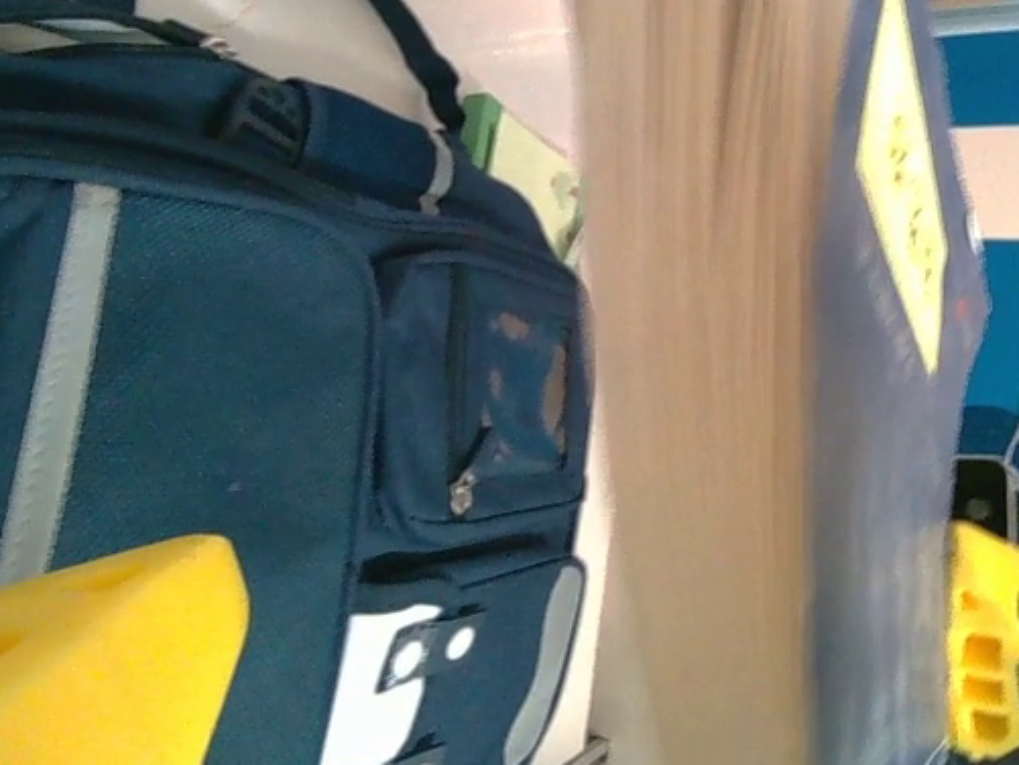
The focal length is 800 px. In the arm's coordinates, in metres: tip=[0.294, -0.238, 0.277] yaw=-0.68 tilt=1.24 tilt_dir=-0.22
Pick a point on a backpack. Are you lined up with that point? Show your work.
Backpack: pixel (210, 318)
Going straight down, the gripper lands: left of the image
Error right in the image ≈ 0.085 m
Error up in the image ≈ 0.019 m
Image right, in the arm's axes = (cos(yaw), sin(yaw)) = (cos(-0.68), sin(-0.68)) = (0.778, -0.629)
Image up, in the arm's axes = (-sin(yaw), cos(yaw)) = (0.629, 0.778)
Move = error right × image right + error up × image up = 0.085 × (0.778, -0.629) + 0.019 × (0.629, 0.778) = (0.078, -0.039) m
Target = tip + move = (0.294, -0.238) + (0.078, -0.039) = (0.372, -0.277) m
Distance to move = √(0.078² + (-0.039)²) = 0.087 m
Lined up (within 0.02 m)? 0.087 ≥ 0.02, so no
